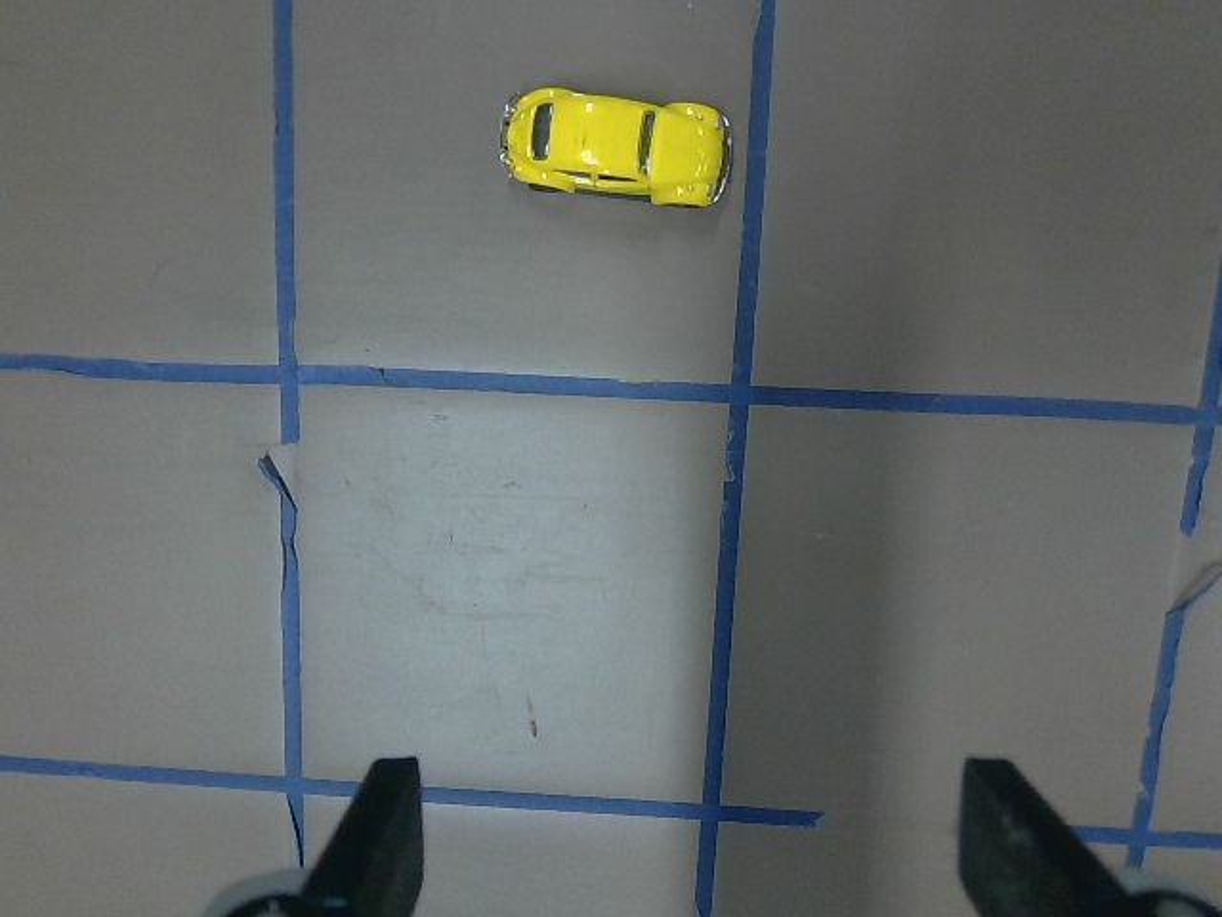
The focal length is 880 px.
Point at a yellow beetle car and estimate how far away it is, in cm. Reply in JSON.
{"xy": [569, 142], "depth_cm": 41.8}
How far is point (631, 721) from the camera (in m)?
0.495
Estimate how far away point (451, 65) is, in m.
0.441
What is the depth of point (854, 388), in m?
0.459
